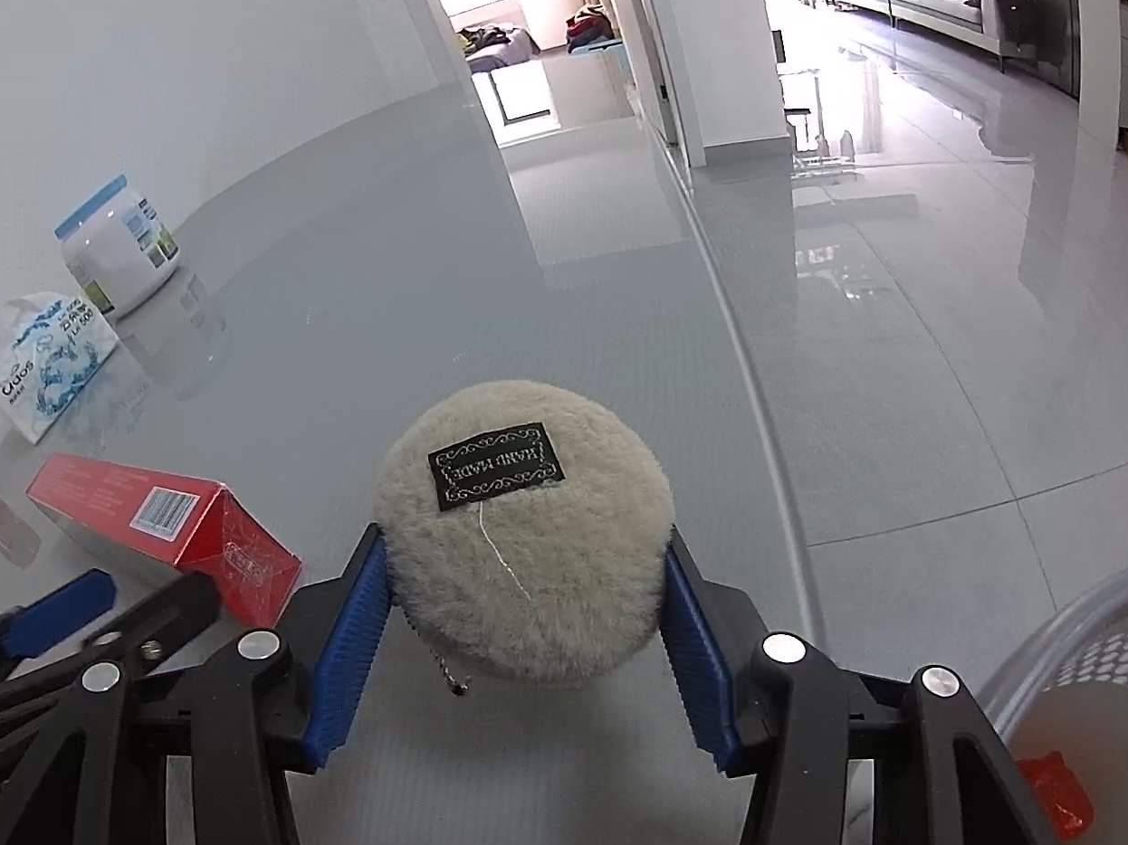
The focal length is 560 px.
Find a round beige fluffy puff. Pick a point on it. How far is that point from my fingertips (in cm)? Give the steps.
Where the fingertips would meet: pixel (524, 565), depth ~ 12.9 cm
Round beige fluffy puff: pixel (540, 583), depth ~ 9.6 cm
Forward = object depth - fingertip depth = 9.6 - 12.9 = -3.3 cm
Right of the fingertips ~ 0.2 cm
Down from the fingertips ~ -0.6 cm
Total distance = sqrt(forward**2 + right**2 + down**2) = sqrt((-3.3)**2 + 0.2**2 + (-0.6)**2) = 3.4 cm
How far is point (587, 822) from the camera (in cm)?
11.3
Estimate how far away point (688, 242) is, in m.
0.276
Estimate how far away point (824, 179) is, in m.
1.677
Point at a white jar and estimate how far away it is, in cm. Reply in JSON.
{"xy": [117, 244], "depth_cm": 51.8}
